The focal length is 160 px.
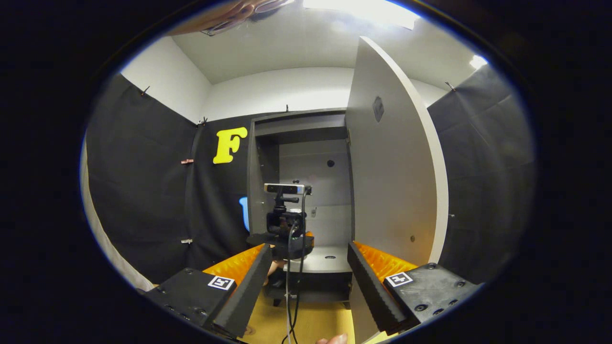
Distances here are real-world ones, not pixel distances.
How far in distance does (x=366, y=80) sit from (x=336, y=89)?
114.5cm

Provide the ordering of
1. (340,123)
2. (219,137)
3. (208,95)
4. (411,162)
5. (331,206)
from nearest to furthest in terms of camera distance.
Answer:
1. (411,162)
2. (340,123)
3. (331,206)
4. (219,137)
5. (208,95)

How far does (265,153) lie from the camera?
1.889 ft

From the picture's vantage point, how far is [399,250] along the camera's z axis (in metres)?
0.127

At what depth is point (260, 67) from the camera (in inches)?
44.21

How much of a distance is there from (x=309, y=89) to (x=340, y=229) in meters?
1.222

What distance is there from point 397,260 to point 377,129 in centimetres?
19.3

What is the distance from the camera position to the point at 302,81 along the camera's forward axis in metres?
1.155

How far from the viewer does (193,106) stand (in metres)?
1.007

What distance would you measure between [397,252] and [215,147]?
107.8 centimetres

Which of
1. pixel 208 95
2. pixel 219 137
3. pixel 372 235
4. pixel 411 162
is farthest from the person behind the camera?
pixel 208 95

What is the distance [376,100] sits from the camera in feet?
0.582

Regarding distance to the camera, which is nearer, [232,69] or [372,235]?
[372,235]

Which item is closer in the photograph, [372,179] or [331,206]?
[372,179]

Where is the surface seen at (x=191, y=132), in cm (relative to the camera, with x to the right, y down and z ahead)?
(-86.1, -36.6, 86.2)

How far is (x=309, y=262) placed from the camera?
1.637 feet

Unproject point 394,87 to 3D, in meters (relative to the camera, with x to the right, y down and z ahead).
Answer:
(0.091, -0.104, 0.115)

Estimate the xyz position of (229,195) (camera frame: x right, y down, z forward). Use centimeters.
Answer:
(-47.6, 13.8, 84.2)

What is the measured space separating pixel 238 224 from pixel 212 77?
5.565 feet

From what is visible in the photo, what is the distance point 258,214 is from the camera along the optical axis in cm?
46.9

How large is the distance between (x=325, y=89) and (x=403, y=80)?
49.69 inches

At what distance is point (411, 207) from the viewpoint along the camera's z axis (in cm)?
11.9

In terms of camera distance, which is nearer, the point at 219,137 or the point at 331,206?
the point at 331,206
